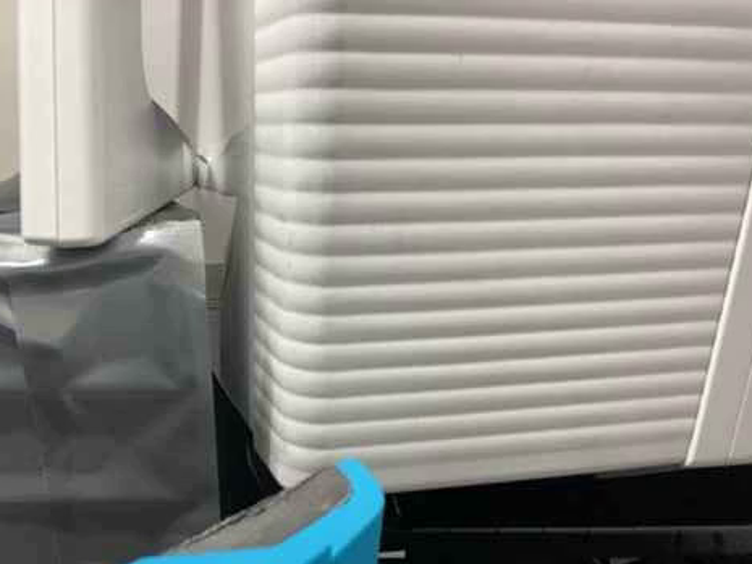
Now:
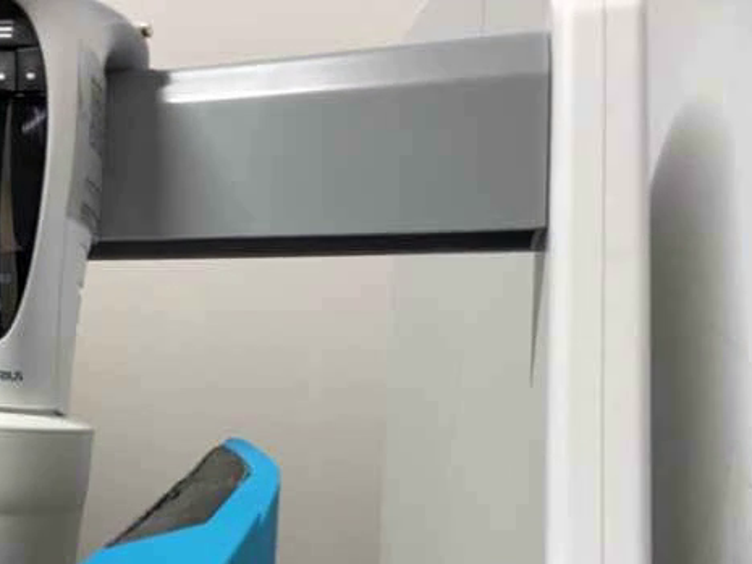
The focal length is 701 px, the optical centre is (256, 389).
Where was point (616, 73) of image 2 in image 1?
out of view
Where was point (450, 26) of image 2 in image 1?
out of view
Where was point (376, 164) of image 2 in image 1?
out of view
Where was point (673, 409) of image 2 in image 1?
out of view
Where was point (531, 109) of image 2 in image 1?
out of view
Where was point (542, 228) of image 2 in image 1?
out of view
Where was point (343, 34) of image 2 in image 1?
out of view
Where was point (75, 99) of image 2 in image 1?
out of view
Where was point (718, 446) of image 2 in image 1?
out of view
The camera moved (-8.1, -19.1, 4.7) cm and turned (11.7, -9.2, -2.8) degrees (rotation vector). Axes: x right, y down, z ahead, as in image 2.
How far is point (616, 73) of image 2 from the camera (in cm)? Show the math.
In image 1: out of view, so can't triangulate
Estimated depth: about 16.0 cm
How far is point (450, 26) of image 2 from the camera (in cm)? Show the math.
In image 1: out of view, so can't triangulate
Estimated depth: about 36.4 cm
